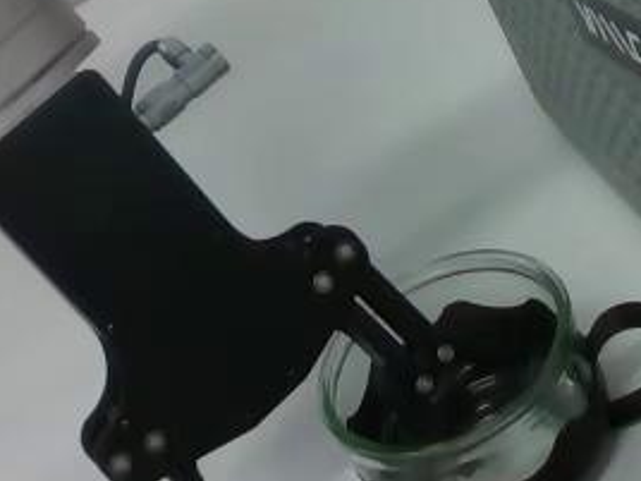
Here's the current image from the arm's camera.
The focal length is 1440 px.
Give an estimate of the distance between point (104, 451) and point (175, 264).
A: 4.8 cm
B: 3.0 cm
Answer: A
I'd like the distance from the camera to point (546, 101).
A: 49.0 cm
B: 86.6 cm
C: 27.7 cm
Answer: A
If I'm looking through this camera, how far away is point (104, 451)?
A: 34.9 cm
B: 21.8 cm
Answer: A
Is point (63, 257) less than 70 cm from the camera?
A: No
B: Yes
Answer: B
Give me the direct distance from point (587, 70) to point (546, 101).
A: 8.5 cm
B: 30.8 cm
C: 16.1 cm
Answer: A
